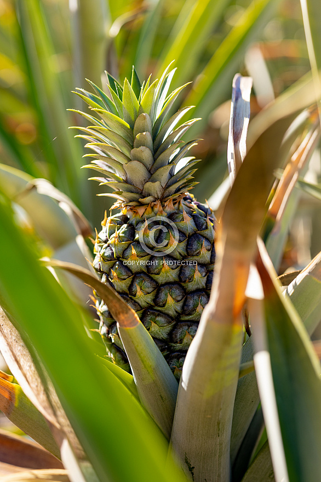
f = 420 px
The spot at 41,334 vs the pineapple: is the first one nearer the camera? Return a boolean.
True
Depth difference? the pineapple crown seen at 138,141 vs. the spot at 277,322.
0.134 m.
What's the distance to the spot at 137,118 from the camera position?
0.363 m.
Find the distance between the spot at 39,304 and the camera.
0.224 m.
